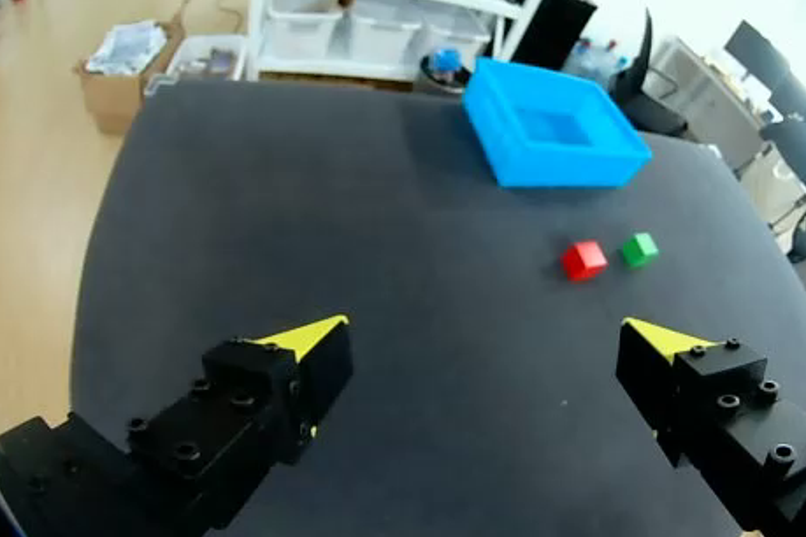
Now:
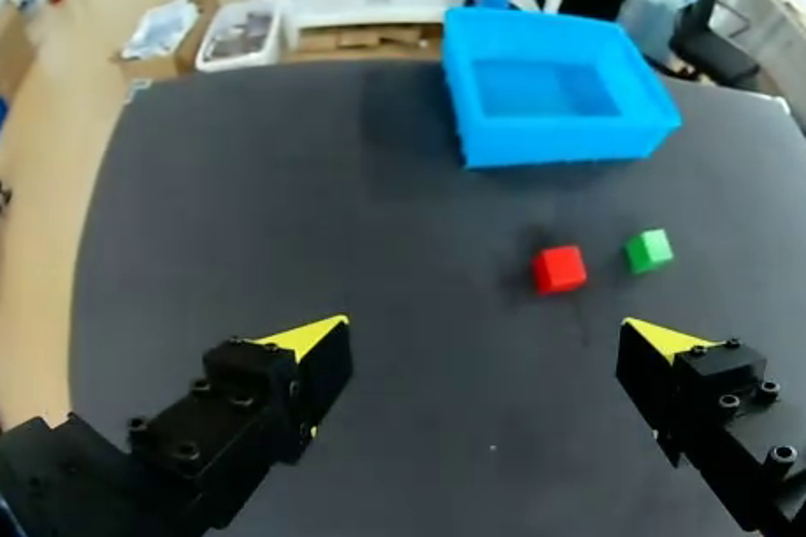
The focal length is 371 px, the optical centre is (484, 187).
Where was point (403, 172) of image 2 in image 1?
[450, 184]
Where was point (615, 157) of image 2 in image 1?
[602, 182]
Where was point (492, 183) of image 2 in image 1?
[520, 197]
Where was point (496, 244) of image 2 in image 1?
[532, 242]
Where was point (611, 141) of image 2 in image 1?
[603, 167]
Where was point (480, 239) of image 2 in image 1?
[520, 238]
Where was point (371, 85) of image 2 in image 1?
[407, 113]
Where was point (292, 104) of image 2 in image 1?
[338, 119]
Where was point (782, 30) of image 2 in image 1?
[706, 91]
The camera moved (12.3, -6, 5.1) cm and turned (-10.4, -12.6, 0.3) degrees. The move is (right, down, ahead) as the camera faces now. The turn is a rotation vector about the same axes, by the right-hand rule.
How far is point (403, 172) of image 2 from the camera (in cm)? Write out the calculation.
In image 1: (450, 184)
Lens distortion: small
With the camera's turn undone = (450, 184) rotated by (10.4, 12.6, -0.3) degrees = (532, 115)
Parallax in x = 532 - 403 = 129 px
Pixels from centre = 532 - 484 = 48 px
Depth = (focal length * move right - pixels from centre * move ahead) / parallax = (371 * 12.3 - 48 * 5.1) / 129 = (4563.3 - 244.8) / 129 = 4318.5 / 129 = 33.5 cm
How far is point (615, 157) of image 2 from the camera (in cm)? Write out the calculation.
In image 1: (602, 182)
Lens distortion: small
With the camera's turn undone = (602, 182) rotated by (10.4, 12.6, -0.3) degrees = (704, 108)
Parallax in x = 704 - 615 = 89 px
Pixels from centre = 704 - 484 = 220 px
Depth = (focal length * move right - pixels from centre * move ahead) / parallax = (371 * 12.3 - 220 * 5.1) / 89 = (4563.3 - 1122) / 89 = 3441.3 / 89 = 38.7 cm
